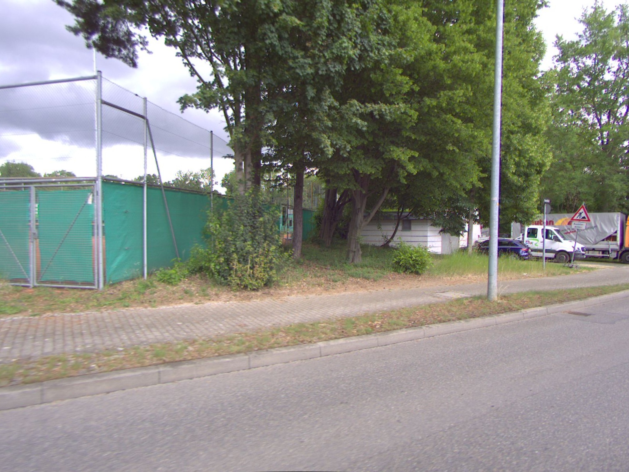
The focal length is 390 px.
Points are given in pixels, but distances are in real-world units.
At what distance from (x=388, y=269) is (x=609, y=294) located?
604 centimetres

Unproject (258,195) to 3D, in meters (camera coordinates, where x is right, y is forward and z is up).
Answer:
(-1.22, 8.30, 0.84)

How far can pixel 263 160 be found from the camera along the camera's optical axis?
10389 millimetres

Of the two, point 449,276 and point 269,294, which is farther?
point 449,276

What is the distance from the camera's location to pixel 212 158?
12.2m

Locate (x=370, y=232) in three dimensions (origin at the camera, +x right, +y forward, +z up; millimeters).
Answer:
(3998, 27874, 232)

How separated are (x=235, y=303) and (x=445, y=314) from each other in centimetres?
376

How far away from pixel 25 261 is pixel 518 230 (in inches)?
1092

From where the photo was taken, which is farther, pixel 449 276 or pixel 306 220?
pixel 306 220

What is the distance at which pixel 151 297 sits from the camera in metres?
6.88

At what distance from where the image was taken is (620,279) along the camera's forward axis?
13.7m

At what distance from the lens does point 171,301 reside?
6.83m

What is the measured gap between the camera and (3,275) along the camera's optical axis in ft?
25.1

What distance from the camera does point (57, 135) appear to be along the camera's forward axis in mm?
7368

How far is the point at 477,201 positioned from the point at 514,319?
12.9 meters

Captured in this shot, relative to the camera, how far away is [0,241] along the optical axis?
7.75 metres

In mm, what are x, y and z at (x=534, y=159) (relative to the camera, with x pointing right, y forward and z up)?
(8930, 16039, 2964)

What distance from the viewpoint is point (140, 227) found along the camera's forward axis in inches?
342

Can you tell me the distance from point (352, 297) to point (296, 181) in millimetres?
5502

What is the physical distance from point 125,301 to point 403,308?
4.97 metres

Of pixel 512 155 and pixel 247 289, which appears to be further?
pixel 512 155

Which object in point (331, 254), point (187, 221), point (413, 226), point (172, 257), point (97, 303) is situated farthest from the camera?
point (413, 226)

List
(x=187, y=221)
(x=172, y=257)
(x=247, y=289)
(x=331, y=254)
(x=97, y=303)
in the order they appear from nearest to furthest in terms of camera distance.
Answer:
1. (x=97, y=303)
2. (x=247, y=289)
3. (x=172, y=257)
4. (x=187, y=221)
5. (x=331, y=254)
